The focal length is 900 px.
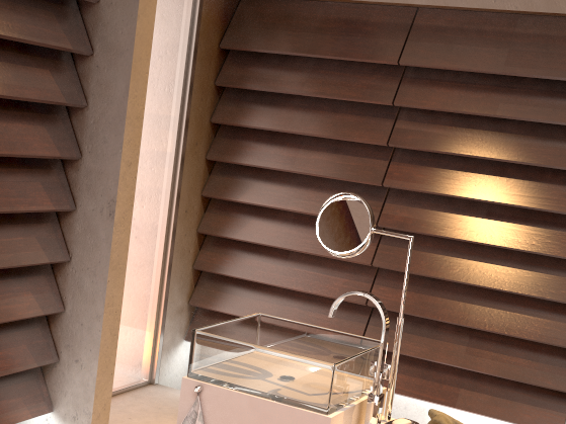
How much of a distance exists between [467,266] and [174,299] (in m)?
1.50

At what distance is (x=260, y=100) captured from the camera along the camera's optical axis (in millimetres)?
4538

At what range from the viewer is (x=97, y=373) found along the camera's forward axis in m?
3.34

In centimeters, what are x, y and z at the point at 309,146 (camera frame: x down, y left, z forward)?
(-32, -13, 441)

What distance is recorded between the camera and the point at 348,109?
431cm

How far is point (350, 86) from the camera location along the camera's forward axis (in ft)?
14.0

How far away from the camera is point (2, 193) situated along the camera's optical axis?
3.08 meters

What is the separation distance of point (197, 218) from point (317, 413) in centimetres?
259

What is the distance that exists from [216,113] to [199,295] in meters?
0.94

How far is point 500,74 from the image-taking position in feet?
12.7

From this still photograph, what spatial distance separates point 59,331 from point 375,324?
59.6 inches

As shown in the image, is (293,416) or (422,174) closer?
(293,416)

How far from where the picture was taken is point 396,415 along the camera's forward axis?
4.34 meters

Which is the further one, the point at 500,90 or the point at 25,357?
the point at 500,90

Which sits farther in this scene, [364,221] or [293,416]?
[364,221]

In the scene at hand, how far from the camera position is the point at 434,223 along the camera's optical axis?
406cm

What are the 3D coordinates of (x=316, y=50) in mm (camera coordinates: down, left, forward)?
(-781, -162, 4314)

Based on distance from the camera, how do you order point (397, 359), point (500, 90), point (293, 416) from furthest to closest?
point (500, 90), point (397, 359), point (293, 416)

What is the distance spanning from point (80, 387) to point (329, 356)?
125 centimetres

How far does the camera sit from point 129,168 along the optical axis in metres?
3.31

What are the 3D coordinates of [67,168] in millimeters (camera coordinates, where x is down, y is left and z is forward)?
(-161, 789, 3380)

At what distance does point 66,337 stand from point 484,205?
73.9 inches

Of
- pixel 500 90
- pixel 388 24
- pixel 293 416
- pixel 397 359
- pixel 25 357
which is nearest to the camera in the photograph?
pixel 293 416
